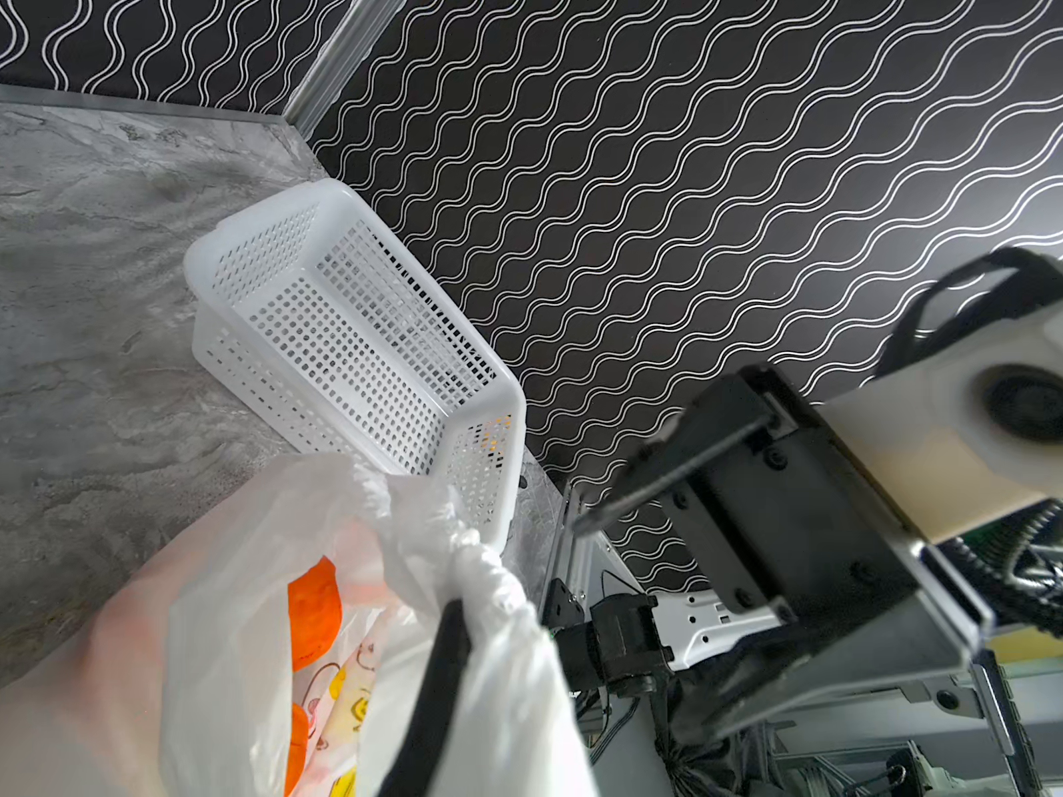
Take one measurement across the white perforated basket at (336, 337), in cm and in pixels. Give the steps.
Physical size ~ 35.1 cm
Opposite edges: (224, 219), (507, 527)
Size in pixels = sqrt((507 - 224)**2 + (527 - 219)**2) = 418 px
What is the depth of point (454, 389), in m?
0.61
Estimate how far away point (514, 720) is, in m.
0.06
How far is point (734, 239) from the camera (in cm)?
57.6
